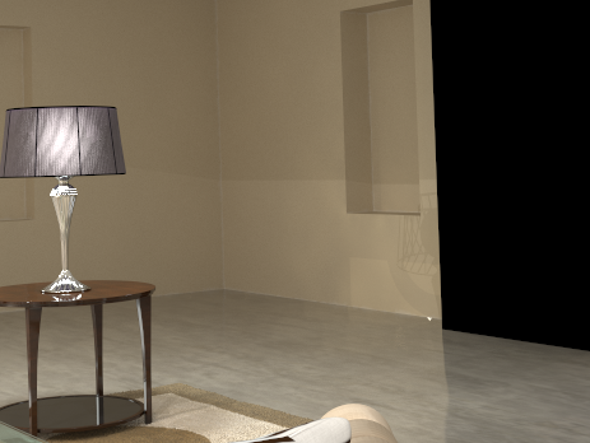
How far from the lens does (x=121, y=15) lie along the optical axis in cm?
808

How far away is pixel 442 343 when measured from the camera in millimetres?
5979

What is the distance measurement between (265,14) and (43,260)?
2343 mm

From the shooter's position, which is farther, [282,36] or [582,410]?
[282,36]

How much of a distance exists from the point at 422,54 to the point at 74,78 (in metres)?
2.56

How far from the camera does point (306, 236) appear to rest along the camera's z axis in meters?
7.83

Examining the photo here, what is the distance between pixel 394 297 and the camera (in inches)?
281

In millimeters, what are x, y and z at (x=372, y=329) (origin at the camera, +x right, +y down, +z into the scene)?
(436, 602, 6509)

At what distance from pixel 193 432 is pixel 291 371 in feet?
4.11

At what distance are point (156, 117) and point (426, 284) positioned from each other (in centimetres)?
254

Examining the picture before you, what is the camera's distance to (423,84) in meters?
6.81

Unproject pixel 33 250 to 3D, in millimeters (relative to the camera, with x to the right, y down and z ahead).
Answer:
(-1793, 196, 7734)

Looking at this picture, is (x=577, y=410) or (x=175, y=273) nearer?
(x=577, y=410)

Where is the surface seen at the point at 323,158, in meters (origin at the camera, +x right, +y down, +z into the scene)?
(0.19, -0.43, 7.63)

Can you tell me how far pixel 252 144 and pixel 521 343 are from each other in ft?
9.89

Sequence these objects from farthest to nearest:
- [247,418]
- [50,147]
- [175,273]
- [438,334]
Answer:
1. [175,273]
2. [438,334]
3. [247,418]
4. [50,147]

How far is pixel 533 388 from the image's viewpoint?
15.7ft

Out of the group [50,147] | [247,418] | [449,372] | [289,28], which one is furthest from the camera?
[289,28]

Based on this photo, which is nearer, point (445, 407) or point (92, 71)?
point (445, 407)

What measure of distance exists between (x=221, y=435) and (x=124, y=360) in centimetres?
174

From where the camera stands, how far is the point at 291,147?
7.91 meters

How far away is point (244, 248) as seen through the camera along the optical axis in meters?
8.44

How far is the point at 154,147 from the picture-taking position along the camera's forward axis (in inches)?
326
